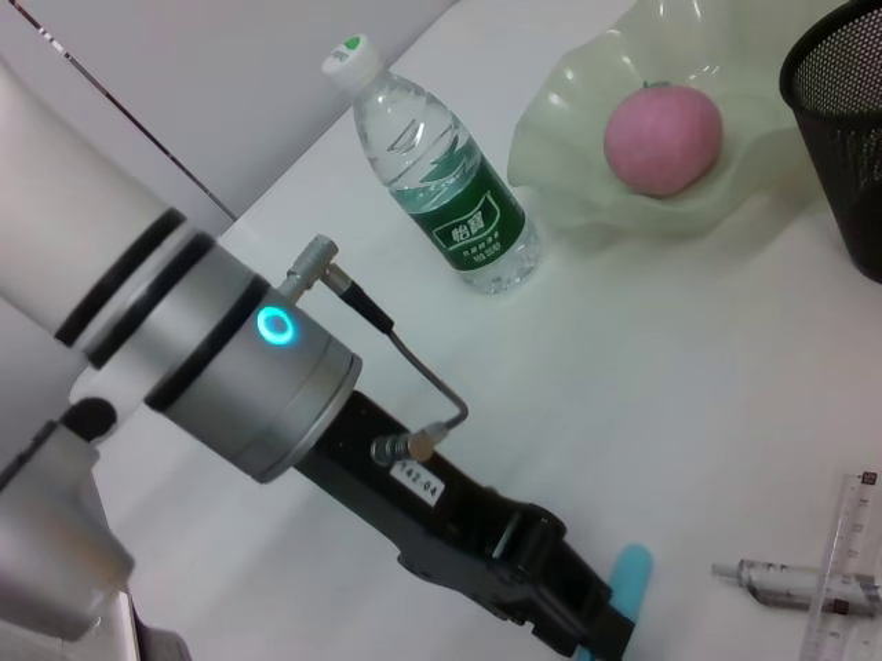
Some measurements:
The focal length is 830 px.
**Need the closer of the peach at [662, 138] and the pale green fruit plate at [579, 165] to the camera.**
peach

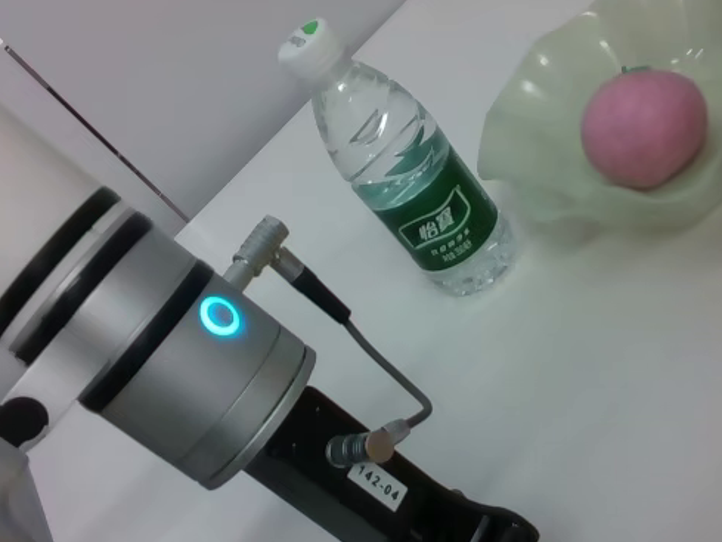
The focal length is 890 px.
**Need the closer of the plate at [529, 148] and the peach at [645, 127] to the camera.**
peach

